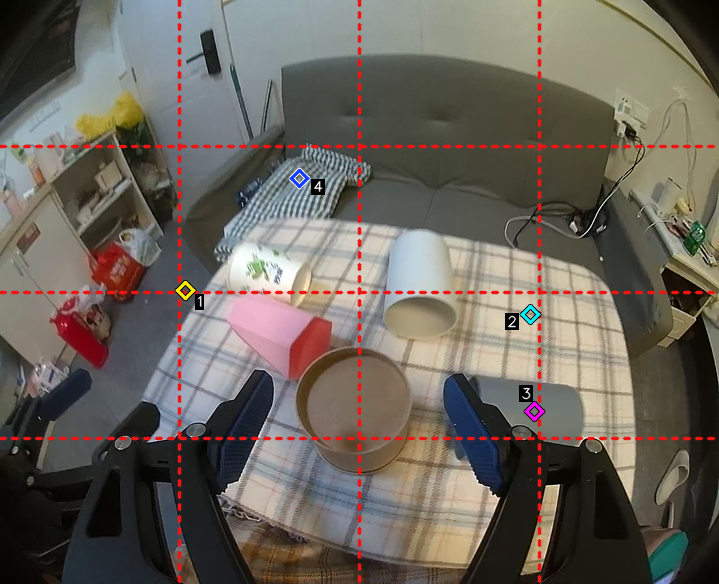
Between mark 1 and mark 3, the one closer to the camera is mark 3.
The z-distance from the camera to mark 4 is 80.1 centimeters.
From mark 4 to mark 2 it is 76.5 centimeters.
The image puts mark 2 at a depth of 28.6 centimeters.
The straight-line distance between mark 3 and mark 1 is 132.0 centimeters.
